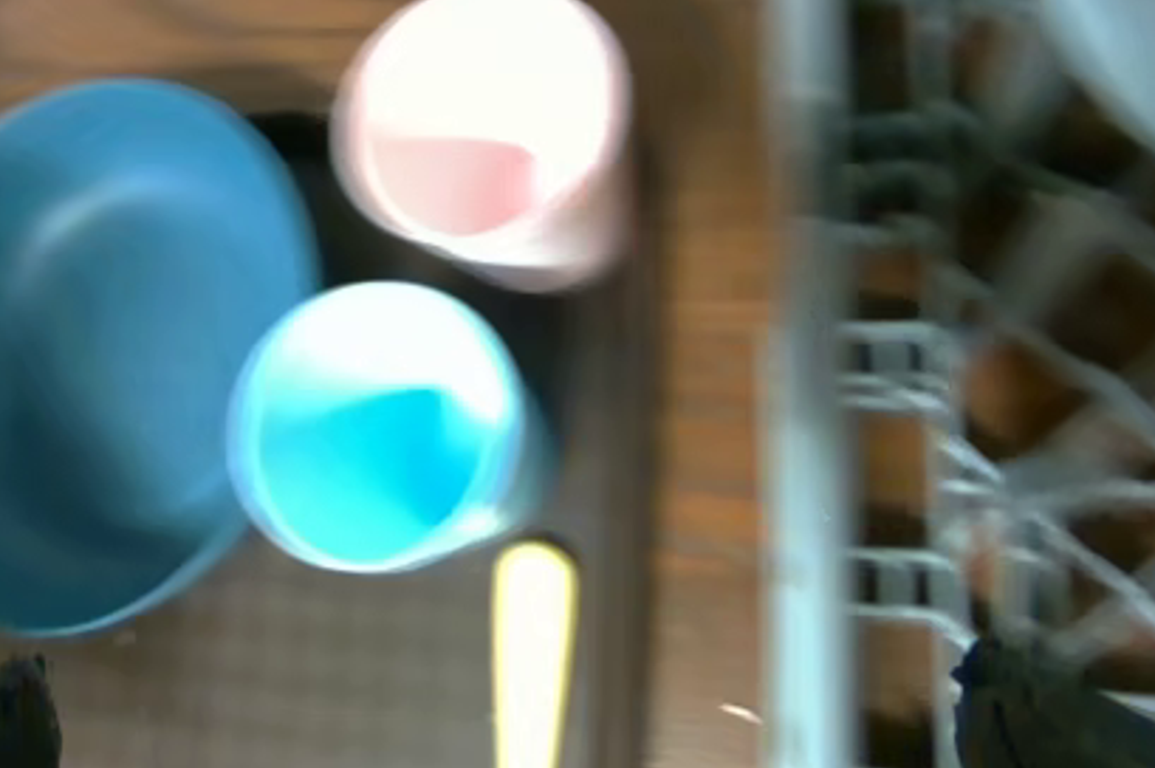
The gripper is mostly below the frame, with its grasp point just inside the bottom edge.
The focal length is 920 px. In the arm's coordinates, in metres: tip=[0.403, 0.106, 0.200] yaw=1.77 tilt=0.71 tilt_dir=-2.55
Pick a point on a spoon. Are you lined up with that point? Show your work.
Spoon: pixel (537, 574)
Going straight down, the gripper lands at: (697, 648)
Error right in the image: about -0.049 m
Error up in the image: about 0.023 m
Image right, in the arm's axes = (cos(yaw), sin(yaw)) = (cos(1.77), sin(1.77)) = (-0.198, 0.980)
Image up, in the arm's axes = (-sin(yaw), cos(yaw)) = (-0.980, -0.198)
Move = error right * image right + error up * image up = -0.049 * (-0.198, 0.980) + 0.023 * (-0.980, -0.198) = (-0.013, -0.053) m
Goal = tip + move = (0.403, 0.106) + (-0.013, -0.053) = (0.390, 0.053) m
Length of the move = sqrt((-0.013)^2 + (-0.053)^2) = 0.055 m
Lined up (within 0.02 m)? 0.055 >= 0.02, so no
